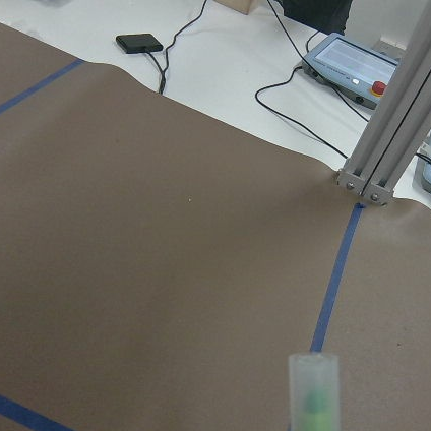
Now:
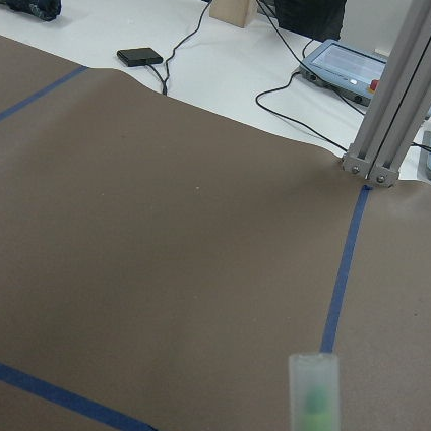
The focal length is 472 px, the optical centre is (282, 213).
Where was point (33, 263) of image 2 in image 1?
[18, 278]
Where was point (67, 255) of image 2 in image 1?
[54, 270]
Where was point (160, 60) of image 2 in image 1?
[159, 48]
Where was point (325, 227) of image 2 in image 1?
[316, 247]
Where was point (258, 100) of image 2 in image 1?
[258, 96]
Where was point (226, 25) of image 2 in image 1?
[230, 11]
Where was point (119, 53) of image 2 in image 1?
[118, 38]
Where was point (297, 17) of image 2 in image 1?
[303, 6]
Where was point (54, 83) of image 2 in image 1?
[48, 78]
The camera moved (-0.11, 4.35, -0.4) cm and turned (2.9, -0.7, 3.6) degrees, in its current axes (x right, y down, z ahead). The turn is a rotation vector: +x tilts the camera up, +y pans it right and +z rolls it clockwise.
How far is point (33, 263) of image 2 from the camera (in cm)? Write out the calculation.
In image 1: (18, 278)
Lens distortion: small
Without the rotation = (18, 278) rotated by (-2.9, 0.7, -3.6) degrees = (28, 318)
Shift in y = 318 − 263 = 55 px
Pixels from centre = 318 − 213 = 105 px
Depth = (focal length × move down − pixels from centre × move ahead) / shift = (472 × 4.35 − 105 × (-0.4)) / 55 = (2053.2 − (-42)) / 55 = 2095.2 / 55 = 38.1 cm
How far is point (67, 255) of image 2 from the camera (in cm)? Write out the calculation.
In image 1: (54, 270)
Lens distortion: small
Without the rotation = (54, 270) rotated by (-2.9, 0.7, -3.6) degrees = (64, 308)
Shift in y = 308 − 255 = 53 px
Pixels from centre = 308 − 213 = 95 px
Depth = (focal length × move down − pixels from centre × move ahead) / shift = (472 × 4.35 − 95 × (-0.4)) / 53 = (2053.2 − (-38)) / 53 = 2091.2 / 53 = 39.5 cm
